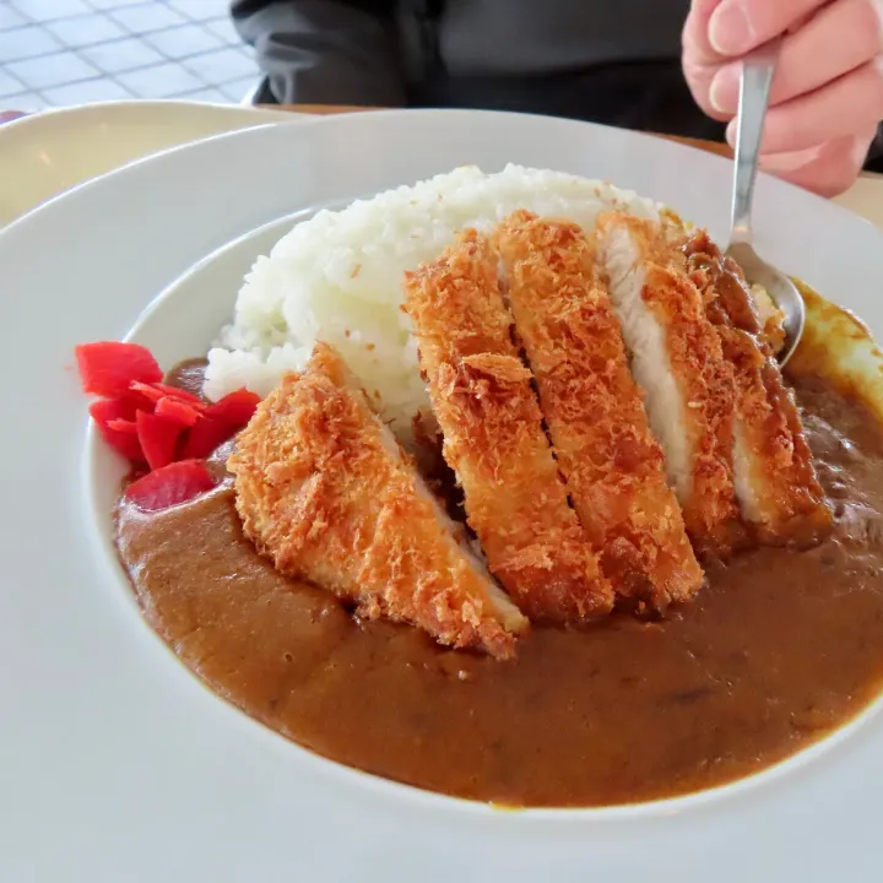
Grasp planning: width of the cutlet slice at column 594, row 410, in mm? Just the number.
23
the depth at the cutlet slice at column 594, row 410, in mm? Just the number.
292
The red pickled vegetable at column 171, row 486, length end to end, in mm? Just the number.
21
